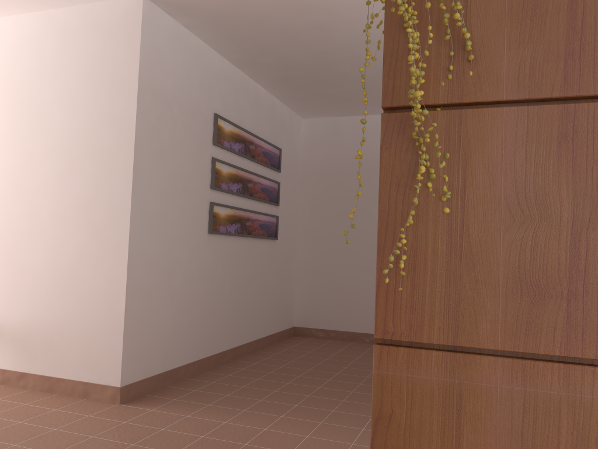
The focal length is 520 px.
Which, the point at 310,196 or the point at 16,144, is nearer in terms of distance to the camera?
the point at 16,144

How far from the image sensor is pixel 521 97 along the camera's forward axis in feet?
2.72

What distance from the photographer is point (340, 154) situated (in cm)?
585

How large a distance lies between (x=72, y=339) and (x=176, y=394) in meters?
0.74

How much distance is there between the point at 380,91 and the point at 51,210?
3.07m

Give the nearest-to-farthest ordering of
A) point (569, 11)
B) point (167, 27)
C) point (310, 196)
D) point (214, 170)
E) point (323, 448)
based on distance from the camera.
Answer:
point (569, 11)
point (323, 448)
point (167, 27)
point (214, 170)
point (310, 196)

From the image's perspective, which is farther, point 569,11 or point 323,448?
point 323,448

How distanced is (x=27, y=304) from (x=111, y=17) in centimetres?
193

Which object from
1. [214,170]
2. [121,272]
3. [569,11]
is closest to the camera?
[569,11]

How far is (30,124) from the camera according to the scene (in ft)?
11.4

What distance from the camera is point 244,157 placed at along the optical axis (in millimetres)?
4589

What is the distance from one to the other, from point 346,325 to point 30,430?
143 inches

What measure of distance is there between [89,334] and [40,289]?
484mm

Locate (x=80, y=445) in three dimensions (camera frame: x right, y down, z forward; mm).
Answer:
(-1022, 1035, 2425)

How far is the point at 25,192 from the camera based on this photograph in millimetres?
3440

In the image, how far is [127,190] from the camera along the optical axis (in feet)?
10.4

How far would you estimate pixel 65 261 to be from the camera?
329cm

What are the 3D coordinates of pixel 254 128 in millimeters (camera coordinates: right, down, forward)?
(-409, -885, 4800)

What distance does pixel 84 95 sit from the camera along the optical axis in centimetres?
332

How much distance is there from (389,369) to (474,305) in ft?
0.58

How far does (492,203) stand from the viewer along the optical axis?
0.83 m

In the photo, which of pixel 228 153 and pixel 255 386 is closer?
pixel 255 386

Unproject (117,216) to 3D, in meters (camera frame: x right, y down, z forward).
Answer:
(-1.11, -0.05, 3.18)
